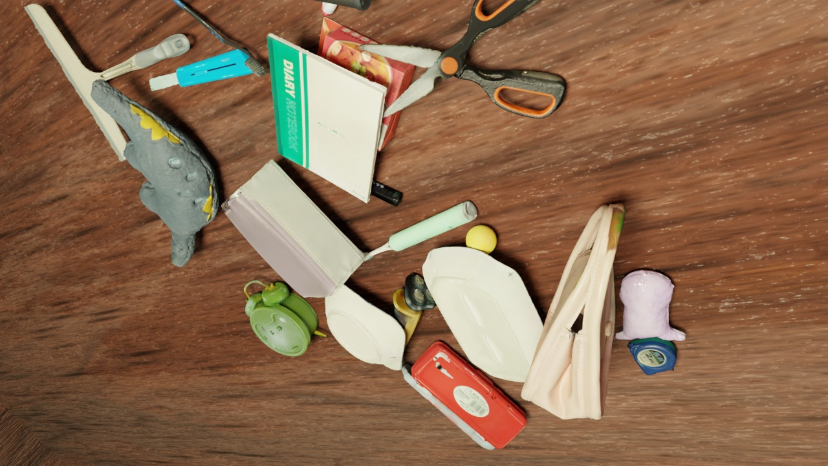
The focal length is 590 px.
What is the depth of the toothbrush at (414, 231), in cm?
83.5
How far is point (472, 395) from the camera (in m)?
0.940
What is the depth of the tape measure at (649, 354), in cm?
78.4
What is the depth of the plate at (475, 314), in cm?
83.7
